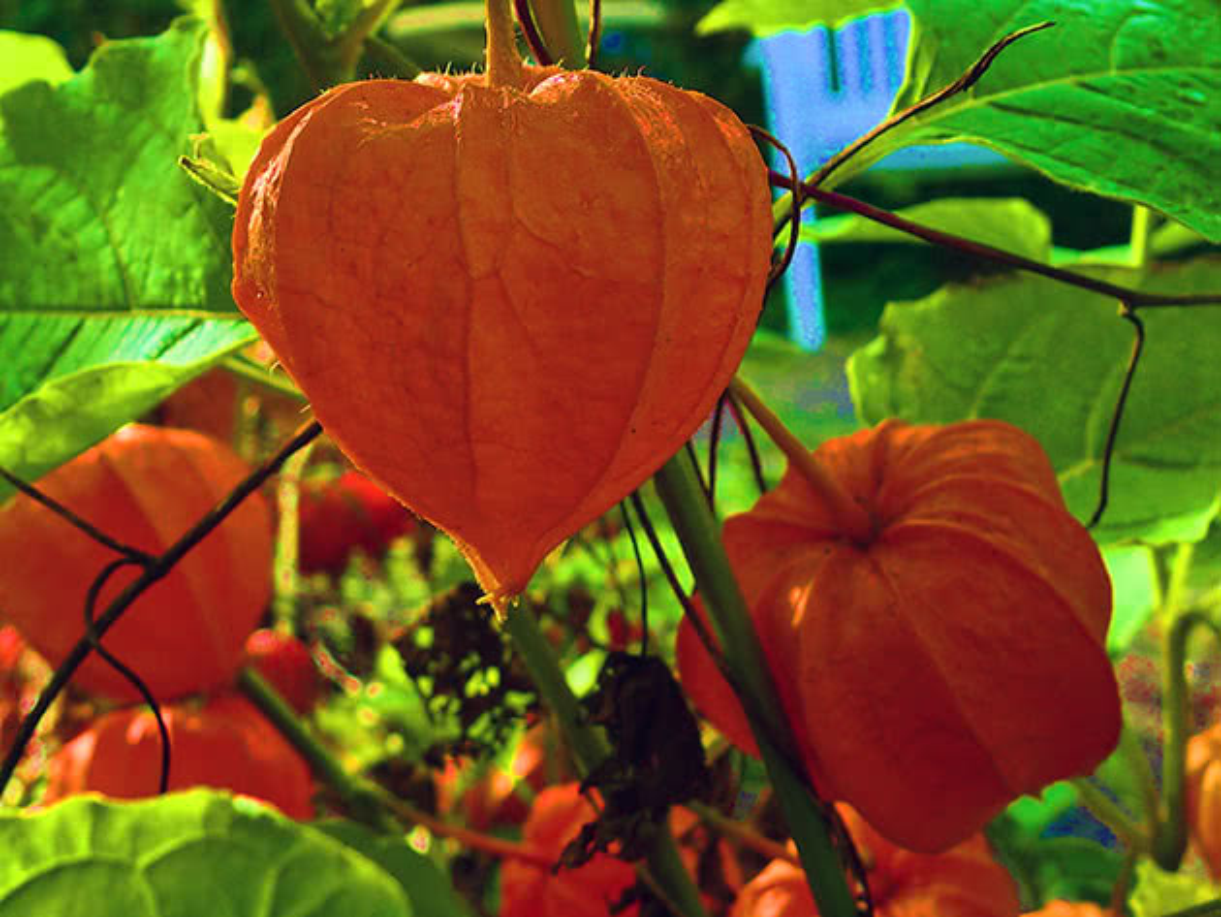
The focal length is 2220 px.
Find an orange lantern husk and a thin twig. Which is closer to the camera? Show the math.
Orange lantern husk: pixel (508, 289), depth ≈ 18.2 cm
Thin twig: pixel (927, 101), depth ≈ 21.9 cm
Comparison: 18.2 < 21.9
Closer: orange lantern husk
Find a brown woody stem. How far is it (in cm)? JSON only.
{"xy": [807, 466], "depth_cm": 23.8}
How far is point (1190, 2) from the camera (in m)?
0.245
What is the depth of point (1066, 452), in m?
0.303
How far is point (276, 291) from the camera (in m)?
0.186
